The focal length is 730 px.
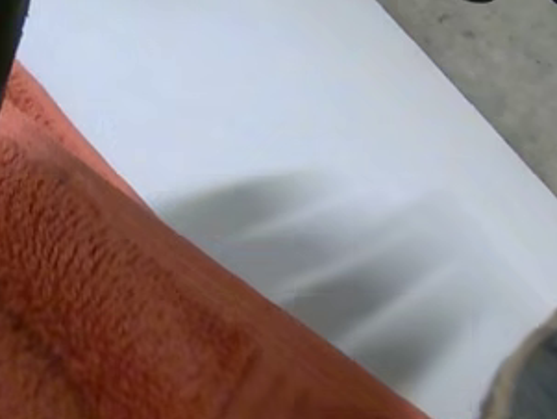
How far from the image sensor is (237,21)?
361 mm

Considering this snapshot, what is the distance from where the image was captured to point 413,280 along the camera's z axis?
0.932 feet

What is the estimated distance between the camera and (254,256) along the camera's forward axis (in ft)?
0.81

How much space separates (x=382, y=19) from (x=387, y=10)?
3.3 centimetres

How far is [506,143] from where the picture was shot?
19.97 inches

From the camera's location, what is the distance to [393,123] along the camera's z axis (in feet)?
1.26

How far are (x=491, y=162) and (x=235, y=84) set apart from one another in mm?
201

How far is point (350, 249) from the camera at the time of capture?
27.6 centimetres

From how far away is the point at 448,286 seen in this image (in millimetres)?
296

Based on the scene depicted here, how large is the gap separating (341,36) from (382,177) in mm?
138

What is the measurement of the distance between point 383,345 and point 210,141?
9.8 centimetres

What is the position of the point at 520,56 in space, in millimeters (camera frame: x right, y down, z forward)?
(171, -108, 508)

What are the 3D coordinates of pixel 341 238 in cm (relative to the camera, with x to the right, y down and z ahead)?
(2.4, 1.1, 27.8)

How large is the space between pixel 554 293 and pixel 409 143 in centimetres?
10.7

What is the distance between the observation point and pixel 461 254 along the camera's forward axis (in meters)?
0.32

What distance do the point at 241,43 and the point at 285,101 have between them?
0.123ft

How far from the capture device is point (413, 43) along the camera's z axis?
1.730 feet

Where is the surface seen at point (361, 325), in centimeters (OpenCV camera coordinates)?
(2.9, 4.0, 24.9)
